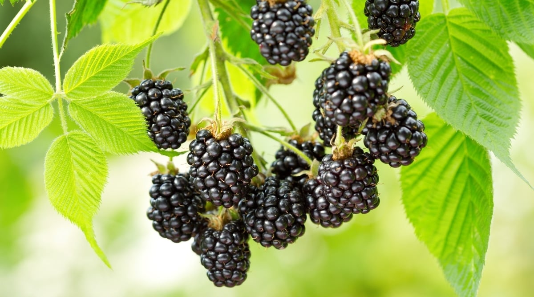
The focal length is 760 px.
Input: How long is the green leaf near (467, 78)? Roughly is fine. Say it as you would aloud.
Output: Six centimetres
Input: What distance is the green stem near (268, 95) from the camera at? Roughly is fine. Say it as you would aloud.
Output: Twenty-six centimetres
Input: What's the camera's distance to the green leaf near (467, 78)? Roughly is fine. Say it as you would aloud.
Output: Twenty-four centimetres
